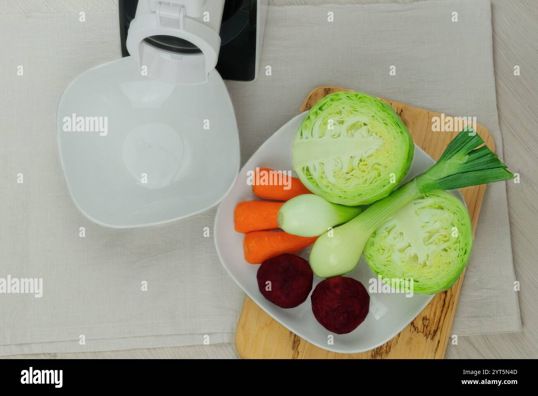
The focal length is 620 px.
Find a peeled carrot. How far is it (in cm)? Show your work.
Position in the image: (272, 245)
Edges: (242, 248), (317, 238)
Apparent size = √((317 - 242)² + (248 - 238)²) = 76 px
Real size ≈ 9.0 cm
Distance from the camera = focal length · real size / apparent size = 620 · 9.0 / 76 = 73.4 cm
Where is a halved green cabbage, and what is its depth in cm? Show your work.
Position in the image: (352, 149)
Edges: (293, 149), (414, 149)
Apparent size = 414 - 293 = 121 px
Real size ≈ 13.2 cm
Distance from the camera = focal length · real size / apparent size = 620 · 13.2 / 121 = 67.6 cm
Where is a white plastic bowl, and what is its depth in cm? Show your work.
Position in the image: (146, 145)
Edges: (59, 136), (238, 157)
Apparent size = √((238 - 59)² + (157 - 136)²) = 180 px
Real size ≈ 23.3 cm
Distance from the camera = focal length · real size / apparent size = 620 · 23.3 / 180 = 80.3 cm
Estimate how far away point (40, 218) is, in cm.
82.7
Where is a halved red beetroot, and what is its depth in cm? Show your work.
Position in the image: (340, 304)
Edges: (312, 294), (367, 314)
Apparent size = √((367 - 312)² + (314 - 294)²) = 59 px
Real size ≈ 6.8 cm
Distance from the camera = focal length · real size / apparent size = 620 · 6.8 / 59 = 71.5 cm
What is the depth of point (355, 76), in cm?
83.0
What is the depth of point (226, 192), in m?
0.75
